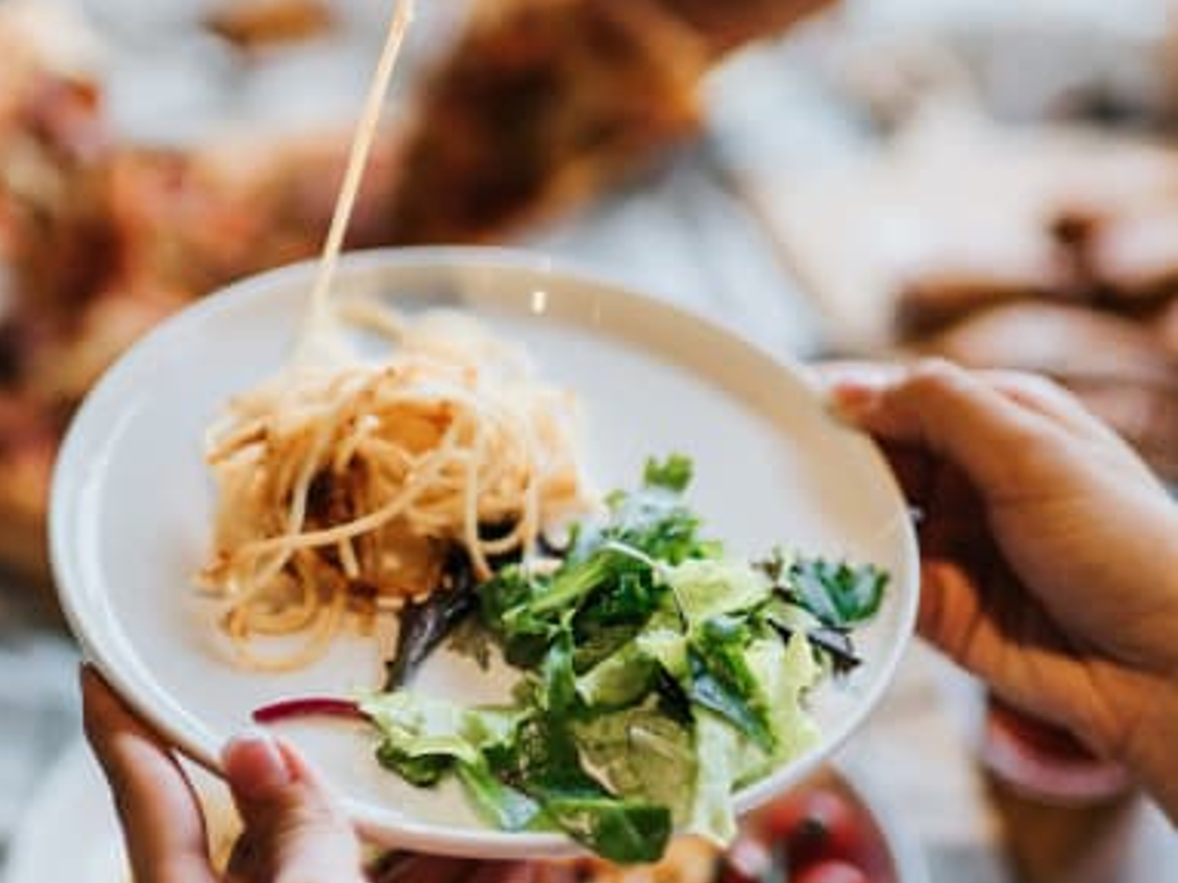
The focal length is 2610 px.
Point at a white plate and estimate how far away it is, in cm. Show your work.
Location: (625, 423)
Opposite edges: (53, 546), (878, 459)
Apparent size = √((878 − 53)² + (546 − 459)²) = 830 px
Real size ≈ 20.9 cm
Distance = focal length × real size ÷ apparent size = 2610 × 20.9 ÷ 830 = 65.7 cm
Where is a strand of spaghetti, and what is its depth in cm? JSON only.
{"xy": [358, 161], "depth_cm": 61.3}
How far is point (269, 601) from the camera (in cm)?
62.4
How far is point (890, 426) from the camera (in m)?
0.691
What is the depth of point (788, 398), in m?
0.671
